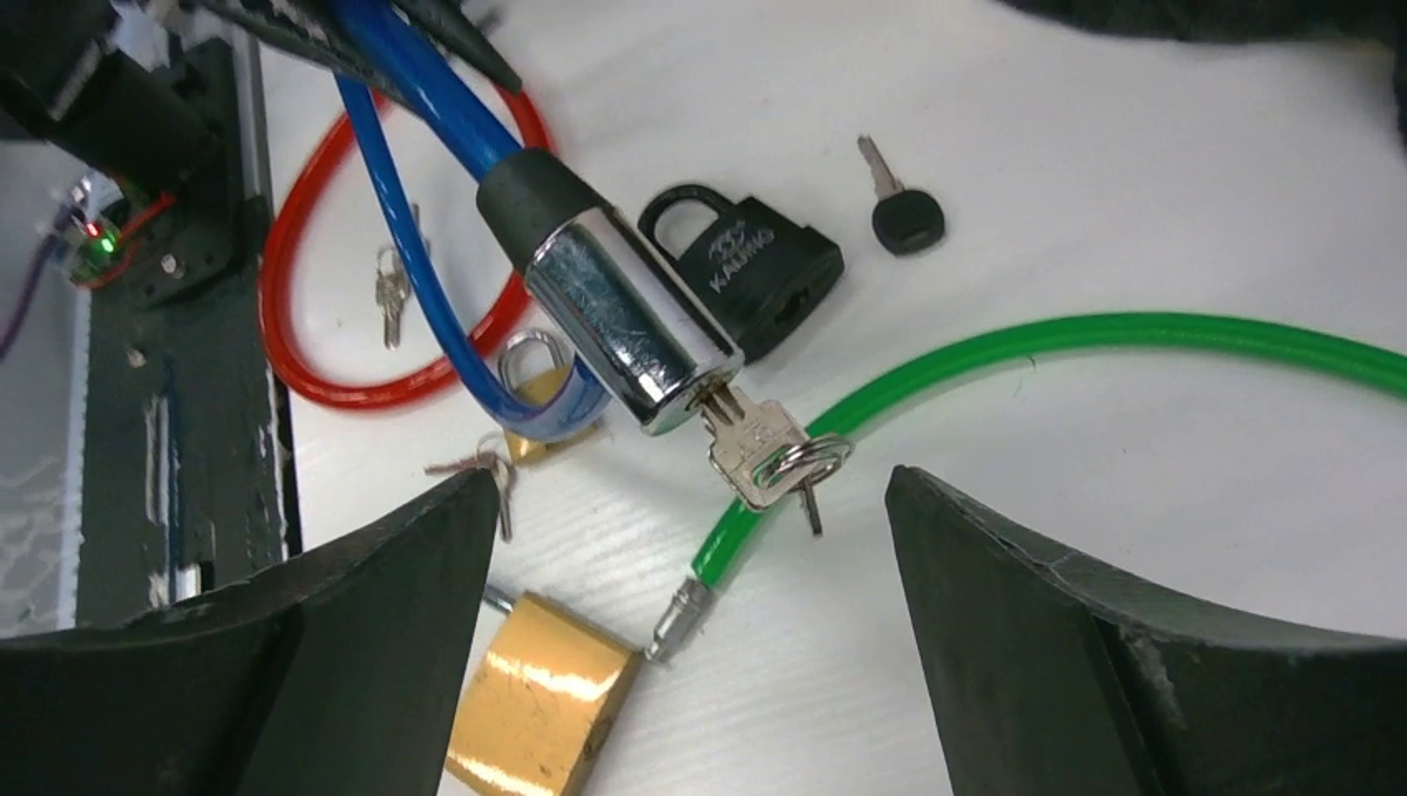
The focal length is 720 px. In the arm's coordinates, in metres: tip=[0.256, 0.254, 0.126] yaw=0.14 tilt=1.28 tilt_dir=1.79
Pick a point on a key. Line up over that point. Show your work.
Key: pixel (906, 219)
Going straight down, the gripper lands at: (780, 568)
Error right in the image: about 0.057 m
Error up in the image: about 0.133 m
Image right, in the arm's axes = (cos(yaw), sin(yaw)) = (cos(0.14), sin(0.14)) = (0.990, 0.140)
Image up, in the arm's axes = (-sin(yaw), cos(yaw)) = (-0.140, 0.990)
Move = error right * image right + error up * image up = 0.057 * (0.990, 0.140) + 0.133 * (-0.140, 0.990) = (0.038, 0.140) m
New position = tip + move = (0.256, 0.254) + (0.038, 0.140) = (0.294, 0.394) m
Distance to move = sqrt(0.038^2 + 0.140^2) = 0.145 m
Lined up to begin with (within 0.02 m)? 0.145 >= 0.02, so no
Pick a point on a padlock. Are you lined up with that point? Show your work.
Padlock: pixel (759, 266)
Going straight down, the gripper lands at: (780, 568)
Error right in the image: about 0.000 m
Error up in the image: about 0.108 m
Image right, in the arm's axes = (cos(yaw), sin(yaw)) = (cos(0.14), sin(0.14)) = (0.990, 0.140)
Image up, in the arm's axes = (-sin(yaw), cos(yaw)) = (-0.140, 0.990)
Move = error right * image right + error up * image up = 0.000 * (0.990, 0.140) + 0.108 * (-0.140, 0.990) = (-0.015, 0.107) m
New position = tip + move = (0.256, 0.254) + (-0.015, 0.107) = (0.241, 0.361) m
Distance to move = sqrt((-0.015)^2 + 0.107^2) = 0.108 m
Lined up (within 0.02 m)? 0.108 >= 0.02, so no
